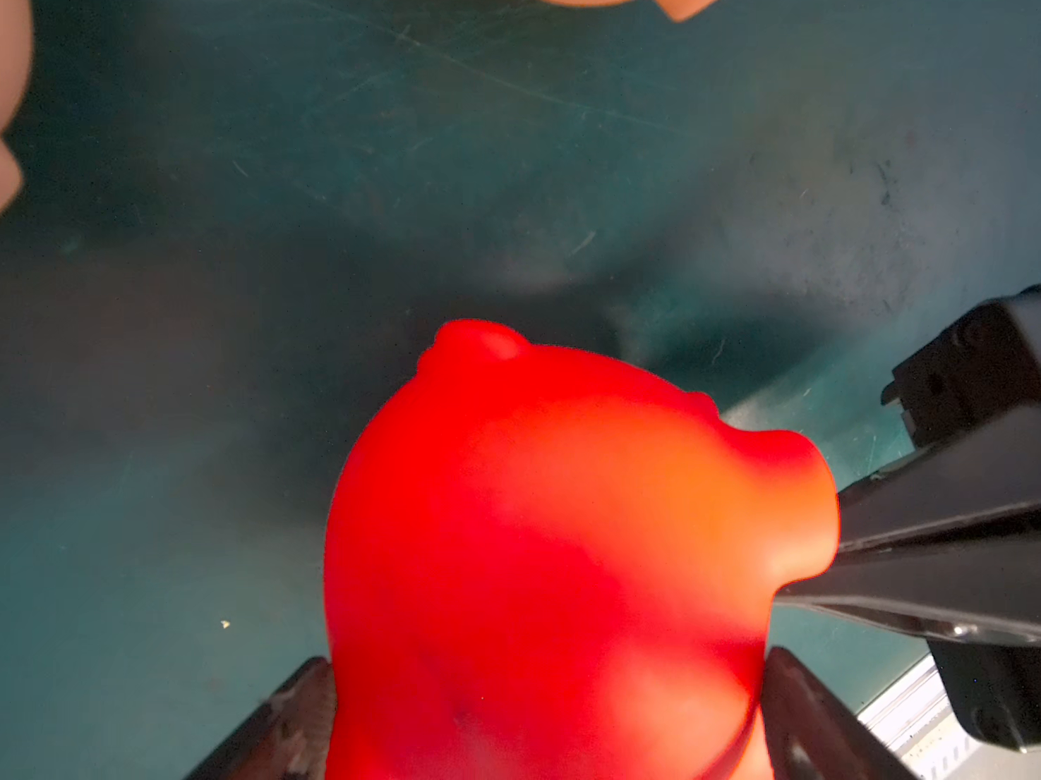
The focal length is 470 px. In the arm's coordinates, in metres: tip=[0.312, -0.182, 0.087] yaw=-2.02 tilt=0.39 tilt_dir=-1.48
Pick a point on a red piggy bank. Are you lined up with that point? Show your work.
Red piggy bank: pixel (569, 537)
Spot straight below the gripper: (545, 640)
Gap right in the picture ≈ 0.002 m
Gap up in the picture ≈ 0.025 m
Picture right, in the arm's axes = (cos(yaw), sin(yaw)) = (cos(-2.02), sin(-2.02)) = (-0.434, -0.901)
Picture up, in the arm's axes = (-sin(yaw), cos(yaw)) = (0.901, -0.434)
Move = gap right · picture right + gap up · picture up = 0.002 · (-0.434, -0.901) + 0.025 · (0.901, -0.434) = (0.022, -0.013) m
Target = tip + move = (0.312, -0.182) + (0.022, -0.013) = (0.334, -0.195) m
Length of the move = √(0.022² + (-0.013)²) = 0.026 m
Lined up (within 0.02 m)? 0.026 ≥ 0.02, so no
